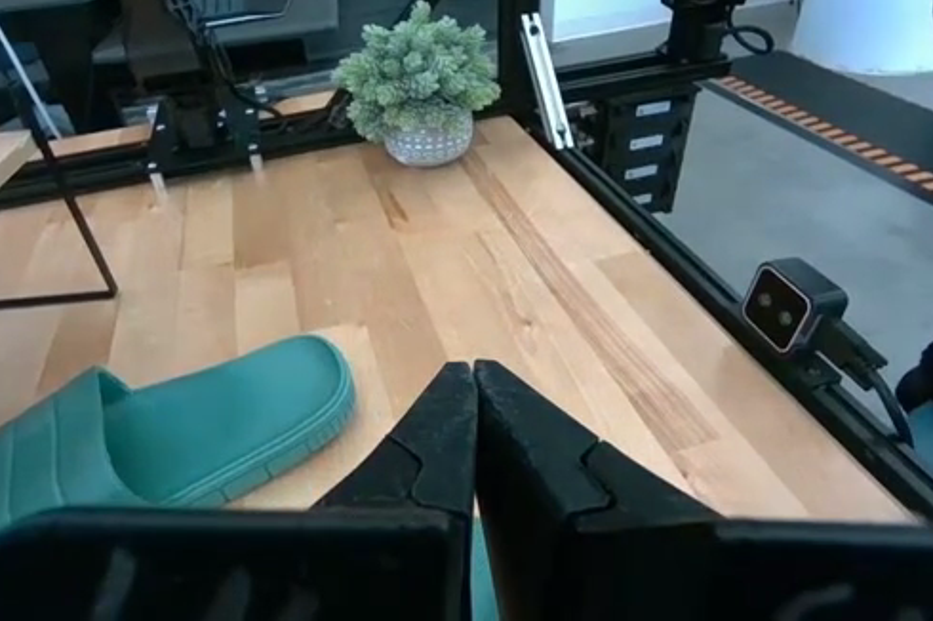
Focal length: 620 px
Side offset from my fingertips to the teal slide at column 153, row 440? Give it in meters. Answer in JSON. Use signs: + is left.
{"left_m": 0.159}
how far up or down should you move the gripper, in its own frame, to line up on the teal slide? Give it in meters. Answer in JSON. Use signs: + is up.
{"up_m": -0.154}
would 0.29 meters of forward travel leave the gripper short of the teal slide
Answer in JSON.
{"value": false}
